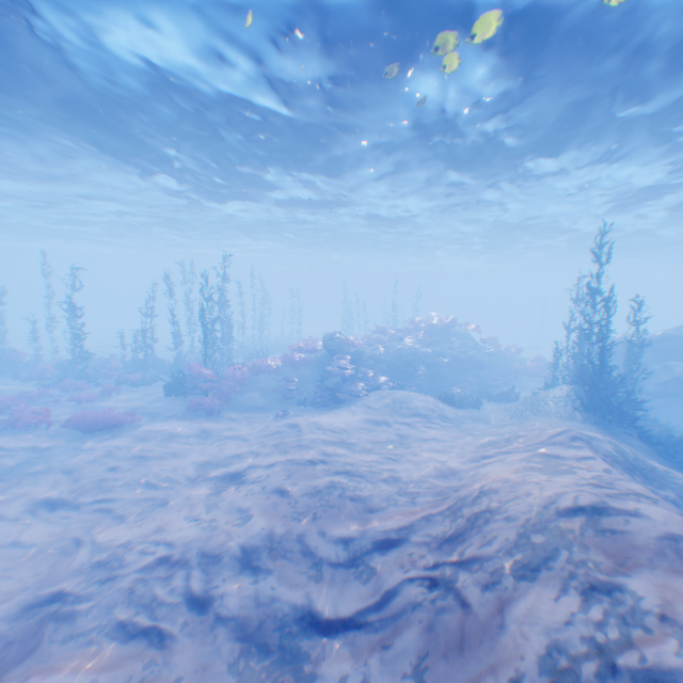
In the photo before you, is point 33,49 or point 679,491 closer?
point 679,491

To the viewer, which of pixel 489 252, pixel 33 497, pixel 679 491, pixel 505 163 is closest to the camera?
pixel 679 491

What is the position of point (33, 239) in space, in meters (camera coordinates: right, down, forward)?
(-42.77, -14.16, 47.44)

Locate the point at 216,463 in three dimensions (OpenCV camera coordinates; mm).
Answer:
(-4079, 3975, 11109)

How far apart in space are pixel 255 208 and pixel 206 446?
68.1 feet

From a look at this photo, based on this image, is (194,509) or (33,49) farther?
(33,49)

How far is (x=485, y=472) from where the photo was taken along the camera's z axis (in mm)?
7477

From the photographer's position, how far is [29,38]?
31.4ft

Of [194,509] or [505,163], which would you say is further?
[505,163]

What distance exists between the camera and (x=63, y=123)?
14336mm

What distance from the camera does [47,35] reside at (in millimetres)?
9438

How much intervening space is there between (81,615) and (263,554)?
2.94 metres

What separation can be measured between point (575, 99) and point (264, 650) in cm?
1697

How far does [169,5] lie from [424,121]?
8.96m

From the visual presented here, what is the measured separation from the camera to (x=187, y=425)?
14.7 meters

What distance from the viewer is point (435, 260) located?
58.2 m

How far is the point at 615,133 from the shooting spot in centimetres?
1387

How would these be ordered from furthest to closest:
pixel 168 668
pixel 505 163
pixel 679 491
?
pixel 505 163
pixel 679 491
pixel 168 668

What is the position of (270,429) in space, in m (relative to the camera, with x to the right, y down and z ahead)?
(-2.79, 3.47, 13.45)

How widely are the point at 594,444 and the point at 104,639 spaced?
10.2 m

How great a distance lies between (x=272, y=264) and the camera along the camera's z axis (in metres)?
72.3

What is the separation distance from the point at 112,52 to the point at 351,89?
23.6ft

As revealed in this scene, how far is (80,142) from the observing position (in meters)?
16.1
